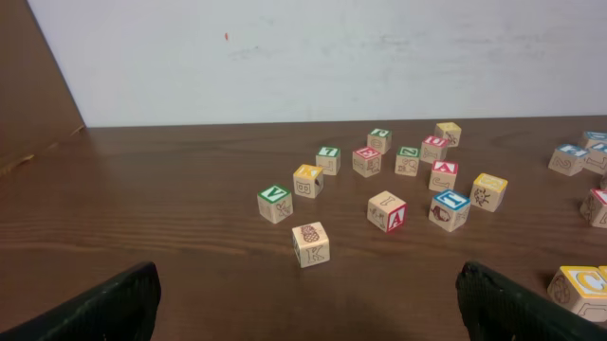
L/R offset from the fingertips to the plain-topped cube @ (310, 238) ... 5 mm to the right
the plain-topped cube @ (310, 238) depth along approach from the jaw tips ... 169 mm
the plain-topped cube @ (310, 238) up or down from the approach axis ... down
